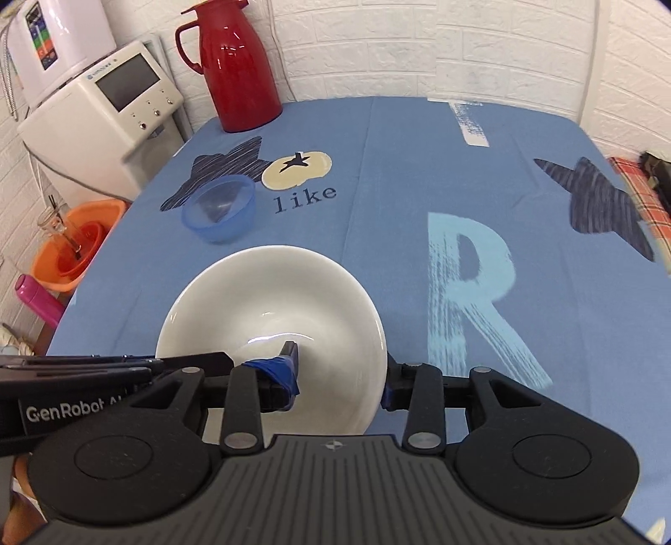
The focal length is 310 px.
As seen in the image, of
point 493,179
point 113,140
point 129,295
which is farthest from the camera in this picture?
point 113,140

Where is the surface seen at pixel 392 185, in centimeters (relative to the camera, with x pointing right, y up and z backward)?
(7.4, 11.6, -39.5)

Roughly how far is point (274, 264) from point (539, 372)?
243 mm

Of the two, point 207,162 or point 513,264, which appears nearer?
point 513,264

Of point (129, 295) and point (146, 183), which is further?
point (146, 183)

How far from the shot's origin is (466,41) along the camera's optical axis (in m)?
0.449

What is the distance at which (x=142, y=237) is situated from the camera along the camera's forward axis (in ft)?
1.372

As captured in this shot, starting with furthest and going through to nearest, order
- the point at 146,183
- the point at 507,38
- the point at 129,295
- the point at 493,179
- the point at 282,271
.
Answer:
the point at 146,183 > the point at 507,38 > the point at 493,179 > the point at 129,295 > the point at 282,271

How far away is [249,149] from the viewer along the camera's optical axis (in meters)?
0.521

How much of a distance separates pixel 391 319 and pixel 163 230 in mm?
352

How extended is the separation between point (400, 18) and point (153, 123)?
1.841 feet

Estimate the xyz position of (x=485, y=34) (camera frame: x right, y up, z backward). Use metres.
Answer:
(0.290, 0.467, -0.422)

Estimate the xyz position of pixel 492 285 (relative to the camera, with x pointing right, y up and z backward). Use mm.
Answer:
(156, -11, -287)

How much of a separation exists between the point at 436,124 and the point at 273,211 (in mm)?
331

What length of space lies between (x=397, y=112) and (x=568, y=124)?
38.0 cm

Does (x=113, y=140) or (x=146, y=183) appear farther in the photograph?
(x=146, y=183)

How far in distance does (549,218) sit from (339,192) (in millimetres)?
279

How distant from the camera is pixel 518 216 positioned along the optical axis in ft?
1.103

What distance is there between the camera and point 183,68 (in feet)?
1.886

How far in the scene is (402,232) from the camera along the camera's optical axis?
34.5cm

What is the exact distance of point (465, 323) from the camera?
0.878 ft

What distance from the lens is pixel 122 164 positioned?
1.815ft

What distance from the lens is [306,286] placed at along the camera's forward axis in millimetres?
139
